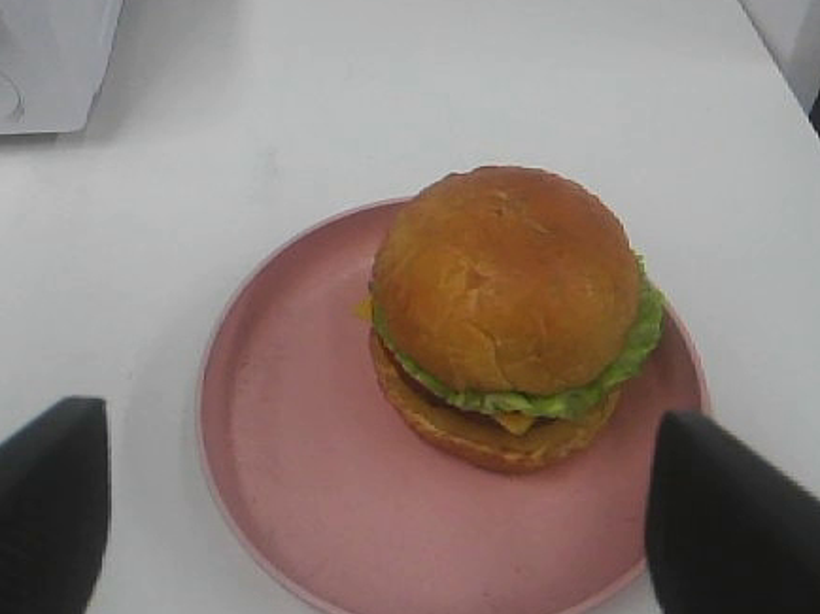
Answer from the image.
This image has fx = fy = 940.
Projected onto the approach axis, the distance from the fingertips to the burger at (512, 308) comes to 18.0cm.
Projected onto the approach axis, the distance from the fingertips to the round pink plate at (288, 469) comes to 20.5cm.
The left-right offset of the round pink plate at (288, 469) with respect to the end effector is 3.5cm to the left.
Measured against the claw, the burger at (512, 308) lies right.
